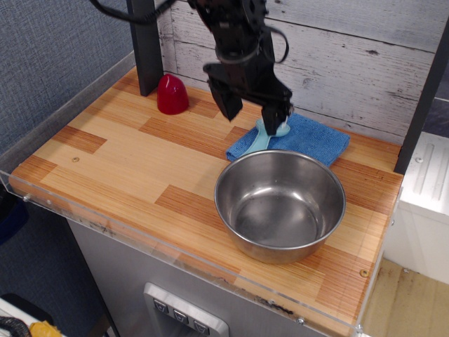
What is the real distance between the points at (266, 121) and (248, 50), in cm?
8.3
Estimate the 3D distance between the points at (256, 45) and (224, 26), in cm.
3.8
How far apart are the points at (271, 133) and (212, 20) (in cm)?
14.1
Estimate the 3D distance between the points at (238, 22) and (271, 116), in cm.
10.5
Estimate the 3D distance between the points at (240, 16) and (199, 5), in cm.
3.5
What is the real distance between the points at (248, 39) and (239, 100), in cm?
11.5
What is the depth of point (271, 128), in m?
0.44
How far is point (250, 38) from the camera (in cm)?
37.5
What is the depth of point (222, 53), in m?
0.38
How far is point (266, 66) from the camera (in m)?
0.41
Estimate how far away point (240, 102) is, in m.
0.48
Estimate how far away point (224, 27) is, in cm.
35.4
